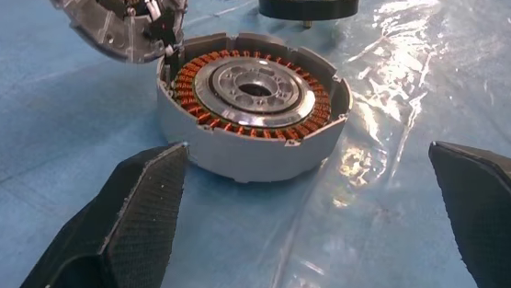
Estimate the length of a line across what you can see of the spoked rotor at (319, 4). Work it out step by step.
Real size ≈ 7.9 cm
Edge pixels: (258, 4), (357, 4)
Size in the image = 357 - 258 = 99 px
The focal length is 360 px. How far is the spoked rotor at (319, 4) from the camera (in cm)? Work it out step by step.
Depth = focal length * real size / size in the image = 360 * 7.9 / 99 = 28.7 cm
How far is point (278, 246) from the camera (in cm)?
14.9
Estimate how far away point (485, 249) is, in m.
0.08
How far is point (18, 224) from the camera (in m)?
0.13
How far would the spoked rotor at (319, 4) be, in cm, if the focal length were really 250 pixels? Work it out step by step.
Depth = focal length * real size / size in the image = 250 * 7.9 / 99 = 19.9 cm
